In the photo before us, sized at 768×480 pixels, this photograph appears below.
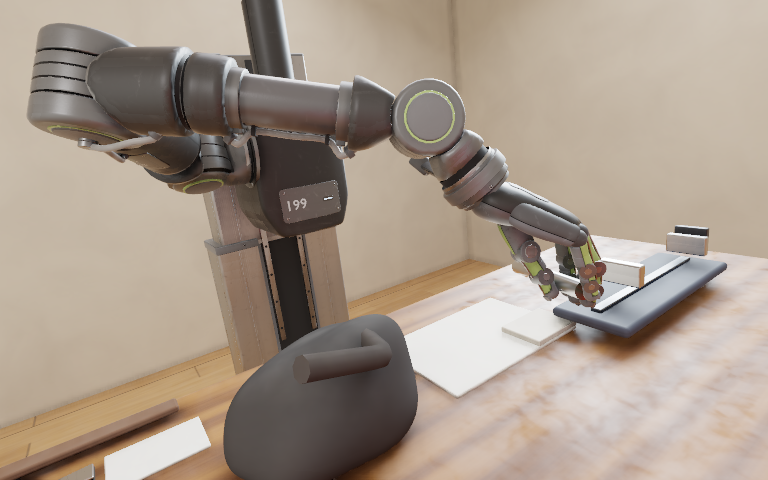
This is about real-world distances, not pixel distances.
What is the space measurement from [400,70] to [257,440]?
259.7 centimetres

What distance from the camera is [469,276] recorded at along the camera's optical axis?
2.84 m

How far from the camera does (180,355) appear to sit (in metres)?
2.12

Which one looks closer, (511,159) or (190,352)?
(190,352)

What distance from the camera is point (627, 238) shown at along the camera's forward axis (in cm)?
218.9

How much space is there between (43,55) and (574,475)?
0.55 metres

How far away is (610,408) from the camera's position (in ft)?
1.33

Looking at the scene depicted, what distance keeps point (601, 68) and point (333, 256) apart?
1881 millimetres

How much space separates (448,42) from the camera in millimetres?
2806

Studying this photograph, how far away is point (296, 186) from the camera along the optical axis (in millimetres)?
683

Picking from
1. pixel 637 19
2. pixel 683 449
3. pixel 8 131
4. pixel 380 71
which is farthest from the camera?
pixel 380 71

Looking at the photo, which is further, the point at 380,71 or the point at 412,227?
the point at 412,227

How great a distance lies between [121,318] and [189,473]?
1.88 metres

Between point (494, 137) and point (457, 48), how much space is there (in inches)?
25.91

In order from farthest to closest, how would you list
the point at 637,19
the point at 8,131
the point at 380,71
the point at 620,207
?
the point at 380,71 → the point at 620,207 → the point at 637,19 → the point at 8,131

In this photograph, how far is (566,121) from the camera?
2312 millimetres

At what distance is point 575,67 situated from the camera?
2202 millimetres

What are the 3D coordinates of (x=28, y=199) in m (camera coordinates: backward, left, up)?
(-1.704, 1.435, 0.163)

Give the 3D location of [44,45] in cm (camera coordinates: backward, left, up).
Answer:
(-34.9, 28.0, 16.1)

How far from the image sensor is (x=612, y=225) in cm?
223.8

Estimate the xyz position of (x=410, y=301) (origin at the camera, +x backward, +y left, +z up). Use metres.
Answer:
(-2.545, -0.160, -0.371)

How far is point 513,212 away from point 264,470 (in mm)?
291

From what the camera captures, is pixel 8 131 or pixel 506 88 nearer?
pixel 8 131
